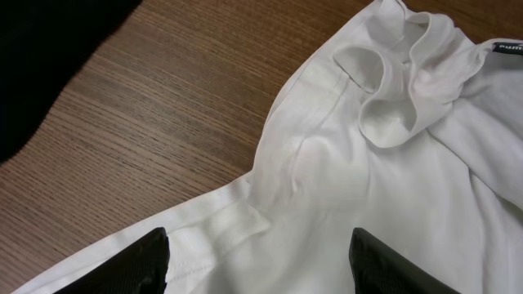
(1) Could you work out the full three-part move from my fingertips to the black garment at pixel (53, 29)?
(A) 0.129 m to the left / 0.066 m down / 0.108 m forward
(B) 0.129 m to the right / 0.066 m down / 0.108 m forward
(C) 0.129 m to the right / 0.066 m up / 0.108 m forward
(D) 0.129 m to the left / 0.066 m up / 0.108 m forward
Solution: (D) 0.129 m to the left / 0.066 m up / 0.108 m forward
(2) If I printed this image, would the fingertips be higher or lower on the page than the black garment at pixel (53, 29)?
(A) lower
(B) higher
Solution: (A) lower
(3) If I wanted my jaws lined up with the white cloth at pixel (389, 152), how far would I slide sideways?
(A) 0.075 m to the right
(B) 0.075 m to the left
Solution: (A) 0.075 m to the right
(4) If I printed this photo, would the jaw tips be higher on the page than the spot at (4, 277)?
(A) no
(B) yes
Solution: (B) yes
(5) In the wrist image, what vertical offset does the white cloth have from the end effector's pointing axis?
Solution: 0.002 m up
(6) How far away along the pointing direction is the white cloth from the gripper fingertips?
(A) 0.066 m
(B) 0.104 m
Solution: (A) 0.066 m
